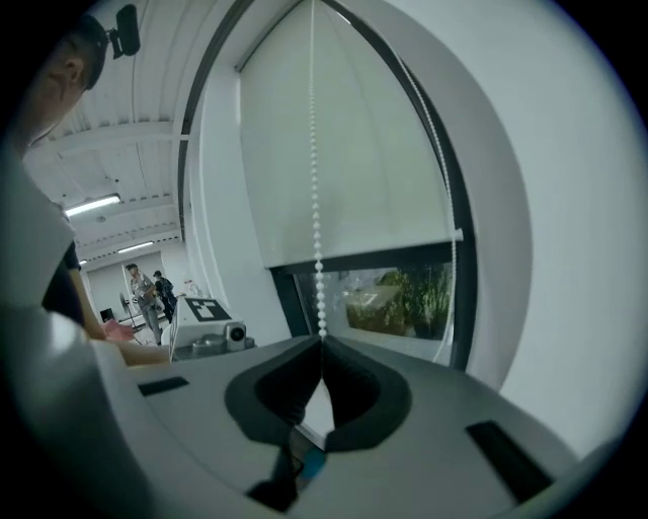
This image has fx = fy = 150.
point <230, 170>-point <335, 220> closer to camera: Point <335, 220>.
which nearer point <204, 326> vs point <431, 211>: Point <204, 326>.
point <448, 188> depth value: 0.230 meters.
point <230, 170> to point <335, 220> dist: 0.607 meters.
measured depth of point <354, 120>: 0.323 meters.
